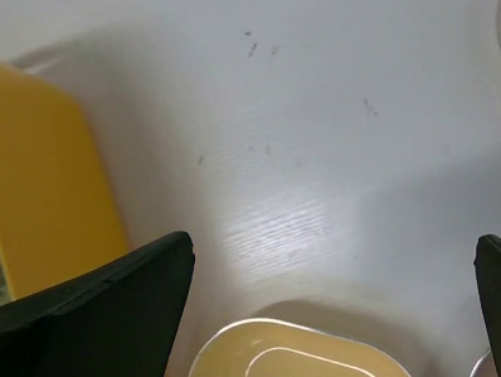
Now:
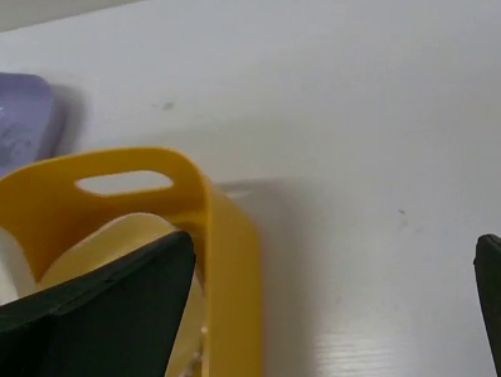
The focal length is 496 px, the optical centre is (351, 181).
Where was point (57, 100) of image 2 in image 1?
out of view
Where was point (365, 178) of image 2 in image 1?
[193, 3]
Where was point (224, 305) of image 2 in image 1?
[30, 201]
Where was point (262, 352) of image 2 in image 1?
[128, 242]
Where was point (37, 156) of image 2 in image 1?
out of view
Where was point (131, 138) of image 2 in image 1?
out of view
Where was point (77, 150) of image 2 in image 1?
out of view
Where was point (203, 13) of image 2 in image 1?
out of view
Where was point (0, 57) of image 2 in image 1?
out of view
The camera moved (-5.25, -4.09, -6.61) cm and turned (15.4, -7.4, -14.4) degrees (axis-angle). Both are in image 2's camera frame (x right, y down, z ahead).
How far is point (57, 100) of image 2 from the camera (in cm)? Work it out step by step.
Same point in image 1: out of view, so can't triangulate
Estimated depth ≈ 51.5 cm
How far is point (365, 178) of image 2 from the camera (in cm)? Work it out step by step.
Same point in image 1: (193, 3)
Lens distortion: small
With the camera's turn undone = (193, 3) rotated by (-15.4, 7.4, 14.4) degrees = (297, 122)
Disparity in x = 297 − 365 = -68 px
Pixels from centre = 297 − 351 = -54 px
Depth = (focal length × move right − pixels from centre × move ahead) ÷ disparity = (496 × (-5.25) − (-54) × (-6.61)) ÷ (-68) = (-2604 − 356.94) ÷ (-68) = -2960.94 ÷ (-68) = 43.5 cm
